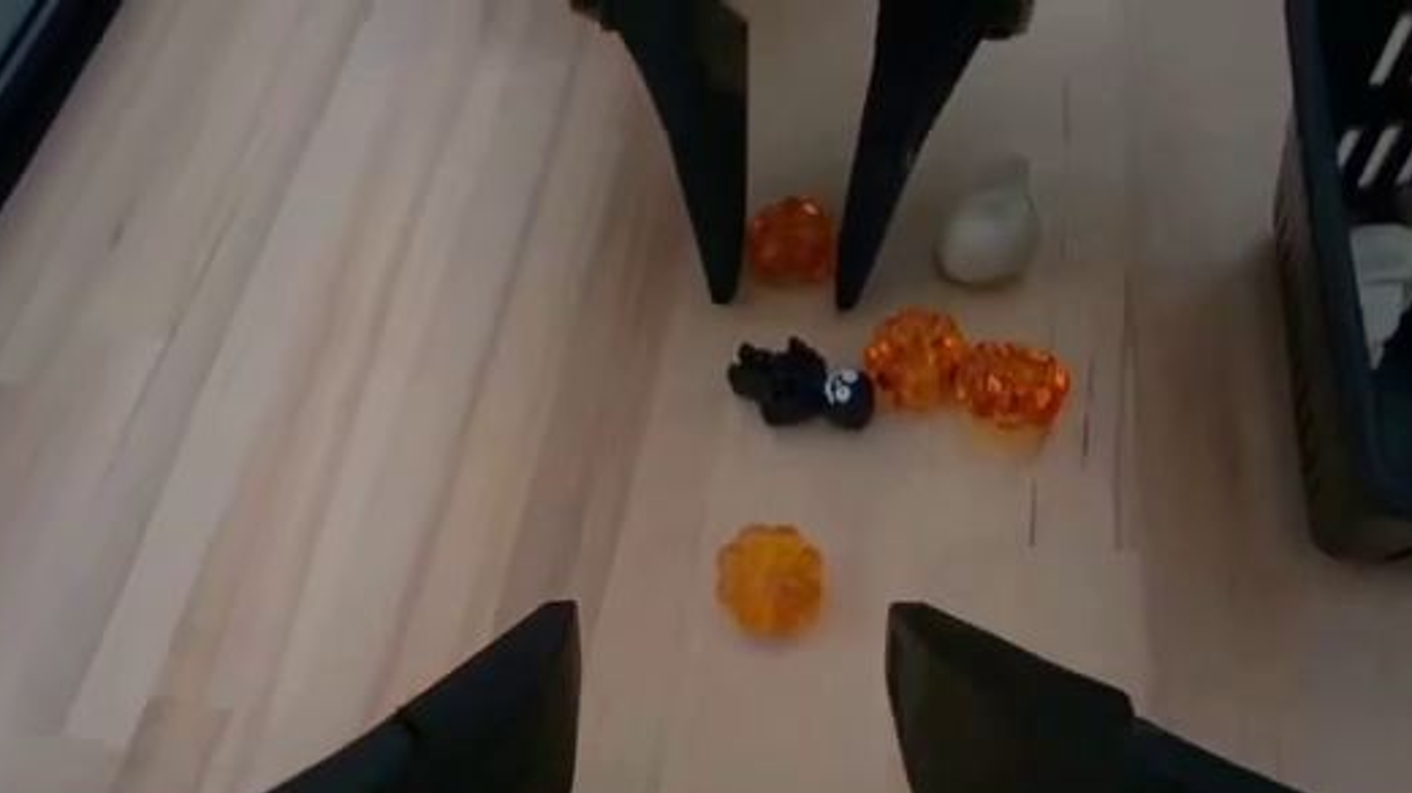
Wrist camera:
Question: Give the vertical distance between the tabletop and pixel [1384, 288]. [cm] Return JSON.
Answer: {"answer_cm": 1.9}

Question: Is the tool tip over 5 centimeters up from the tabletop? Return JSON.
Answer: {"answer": true}

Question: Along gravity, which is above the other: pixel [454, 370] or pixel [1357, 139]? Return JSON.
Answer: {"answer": "pixel [1357, 139]"}

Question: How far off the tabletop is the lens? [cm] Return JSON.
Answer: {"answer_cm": 18.5}

